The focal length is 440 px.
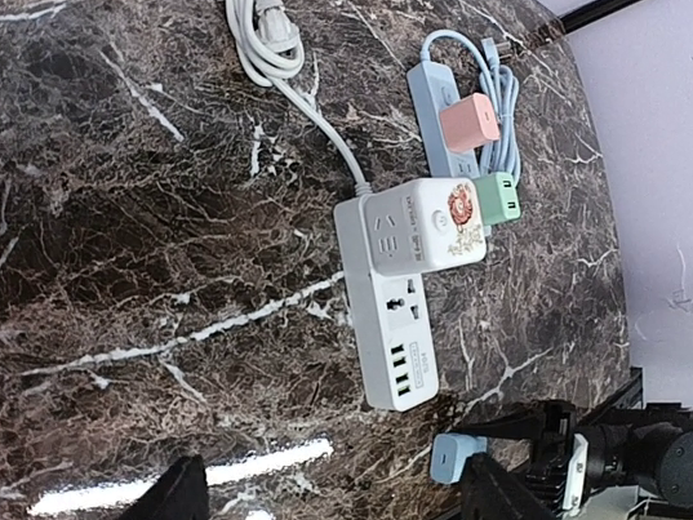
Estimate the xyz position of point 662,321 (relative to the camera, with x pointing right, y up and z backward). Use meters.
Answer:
(0.596, -0.121, -0.683)

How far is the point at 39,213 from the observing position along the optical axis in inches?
8.20

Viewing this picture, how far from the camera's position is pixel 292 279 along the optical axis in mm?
302

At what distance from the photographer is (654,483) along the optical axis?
235mm

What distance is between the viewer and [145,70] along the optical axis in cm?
25.5

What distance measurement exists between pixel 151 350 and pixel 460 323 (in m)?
0.271

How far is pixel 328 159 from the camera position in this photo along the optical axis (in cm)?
33.4

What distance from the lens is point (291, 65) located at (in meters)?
0.280

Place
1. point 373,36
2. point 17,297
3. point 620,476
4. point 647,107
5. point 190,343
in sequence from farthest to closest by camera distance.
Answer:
point 647,107 → point 373,36 → point 620,476 → point 190,343 → point 17,297

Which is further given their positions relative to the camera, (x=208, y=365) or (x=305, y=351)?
(x=305, y=351)

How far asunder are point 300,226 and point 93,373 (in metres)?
0.170

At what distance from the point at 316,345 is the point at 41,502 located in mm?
210

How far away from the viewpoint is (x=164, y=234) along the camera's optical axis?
0.830ft

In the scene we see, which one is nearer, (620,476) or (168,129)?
(168,129)

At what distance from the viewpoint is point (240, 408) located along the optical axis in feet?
0.875

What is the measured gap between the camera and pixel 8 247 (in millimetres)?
196

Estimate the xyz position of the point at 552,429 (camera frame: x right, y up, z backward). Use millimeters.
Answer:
(175, -143, -329)

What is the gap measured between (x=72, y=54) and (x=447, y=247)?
26.9 cm

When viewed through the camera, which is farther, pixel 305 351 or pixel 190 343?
pixel 305 351

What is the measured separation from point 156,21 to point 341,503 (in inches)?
14.84

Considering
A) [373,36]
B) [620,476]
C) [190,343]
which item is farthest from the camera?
[373,36]

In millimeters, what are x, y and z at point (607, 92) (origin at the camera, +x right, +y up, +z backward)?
(533, 334, -748)

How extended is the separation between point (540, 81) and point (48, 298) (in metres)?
0.671
